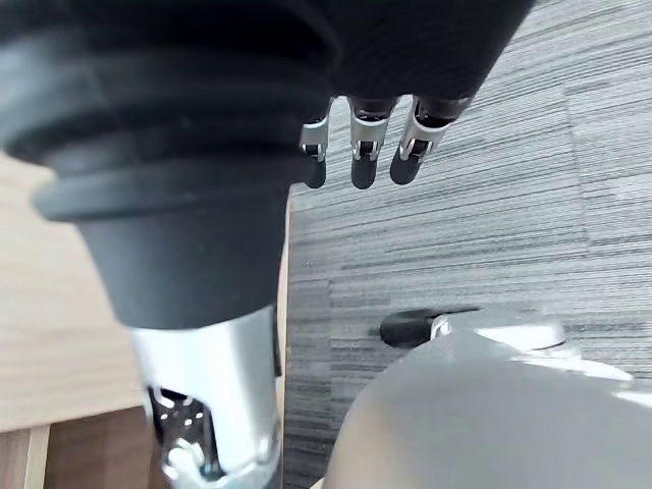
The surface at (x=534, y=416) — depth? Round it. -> 13 cm
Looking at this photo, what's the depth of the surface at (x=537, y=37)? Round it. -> 60 cm
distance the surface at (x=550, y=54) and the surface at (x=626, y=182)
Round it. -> 29 cm
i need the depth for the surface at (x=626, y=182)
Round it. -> 49 cm
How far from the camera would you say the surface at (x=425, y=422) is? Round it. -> 13 cm
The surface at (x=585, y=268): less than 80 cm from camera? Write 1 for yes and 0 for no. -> 1
